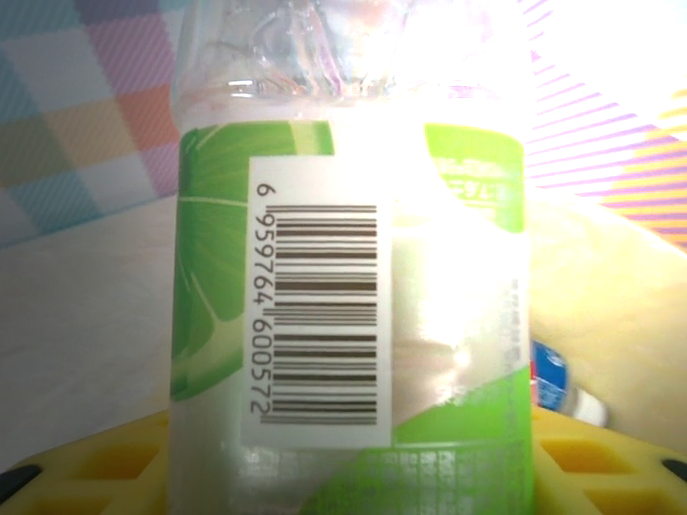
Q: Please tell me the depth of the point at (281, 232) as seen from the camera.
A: 5.5 centimetres
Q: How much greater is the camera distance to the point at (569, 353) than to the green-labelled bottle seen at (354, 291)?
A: 25.0 centimetres
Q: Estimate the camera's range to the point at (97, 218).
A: 65.6 centimetres
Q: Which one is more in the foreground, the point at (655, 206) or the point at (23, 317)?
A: The point at (655, 206)
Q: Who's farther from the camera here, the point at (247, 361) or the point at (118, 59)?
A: The point at (118, 59)
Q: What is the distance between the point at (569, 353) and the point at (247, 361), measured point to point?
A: 31.3 centimetres
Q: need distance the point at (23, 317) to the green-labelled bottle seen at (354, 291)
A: 62.7 centimetres
